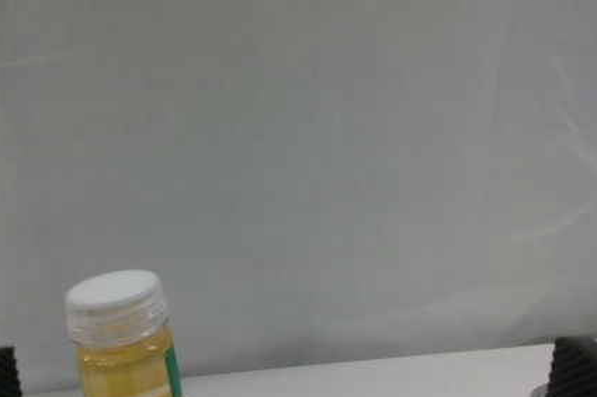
Width-wise, the white cap at 115,303 comes in at 37 mm.
Measured from the camera, the white cap at 115,303 is 240 mm away.
